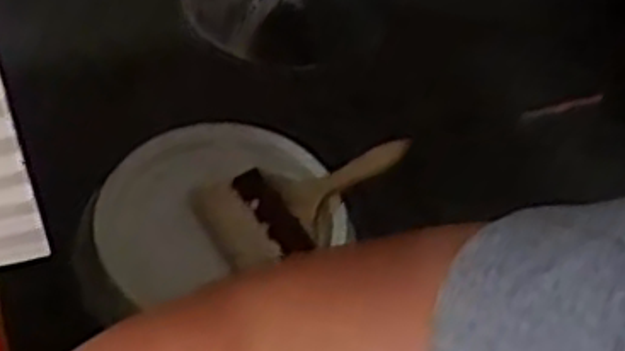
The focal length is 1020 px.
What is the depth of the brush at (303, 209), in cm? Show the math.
Edge pixels: (195, 215), (410, 142)
True span parallel to the image plane: about 22.0 cm
Apparent span = sqrt((410 - 195)^2 + (215 - 142)^2) = 227 px
Distance from the camera = focal length * true span / apparent span = 1020 * 22.0 / 227 = 98.9 cm
